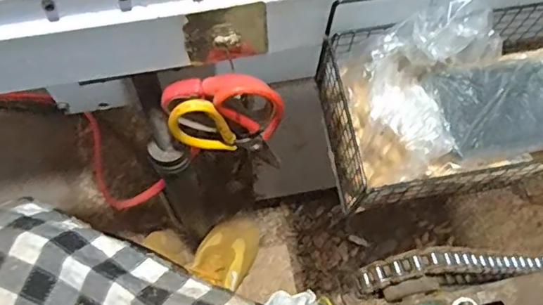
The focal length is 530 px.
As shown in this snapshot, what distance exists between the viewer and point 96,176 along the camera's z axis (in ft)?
4.177

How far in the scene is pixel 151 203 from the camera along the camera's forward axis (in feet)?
4.046

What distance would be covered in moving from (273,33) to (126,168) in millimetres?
948

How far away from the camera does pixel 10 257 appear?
0.459m

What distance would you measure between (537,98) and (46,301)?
45.9 centimetres

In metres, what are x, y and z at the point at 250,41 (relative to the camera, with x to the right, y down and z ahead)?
(-0.017, -0.087, 0.421)

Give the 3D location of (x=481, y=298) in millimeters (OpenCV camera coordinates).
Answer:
(225, 157, 573)

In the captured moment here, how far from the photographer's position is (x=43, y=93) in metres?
1.353

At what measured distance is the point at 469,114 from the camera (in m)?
0.430

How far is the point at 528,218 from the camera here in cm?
127.0

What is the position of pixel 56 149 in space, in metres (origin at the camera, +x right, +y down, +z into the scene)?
(-0.530, -0.008, 1.317)

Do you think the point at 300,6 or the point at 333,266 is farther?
the point at 333,266

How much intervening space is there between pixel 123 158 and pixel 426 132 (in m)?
1.027

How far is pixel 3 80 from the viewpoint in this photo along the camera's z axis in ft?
1.352

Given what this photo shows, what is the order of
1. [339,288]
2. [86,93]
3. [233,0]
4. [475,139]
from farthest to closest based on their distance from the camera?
[339,288] → [86,93] → [475,139] → [233,0]

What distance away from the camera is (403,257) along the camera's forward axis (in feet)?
1.672

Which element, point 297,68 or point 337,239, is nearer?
point 297,68

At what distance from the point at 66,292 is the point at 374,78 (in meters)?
0.323

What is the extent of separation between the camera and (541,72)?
0.466 metres

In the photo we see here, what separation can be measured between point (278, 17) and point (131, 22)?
0.108m

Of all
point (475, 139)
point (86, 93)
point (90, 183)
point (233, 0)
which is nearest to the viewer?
point (233, 0)

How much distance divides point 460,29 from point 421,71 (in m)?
0.051

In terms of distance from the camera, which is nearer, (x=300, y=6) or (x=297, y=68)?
(x=300, y=6)
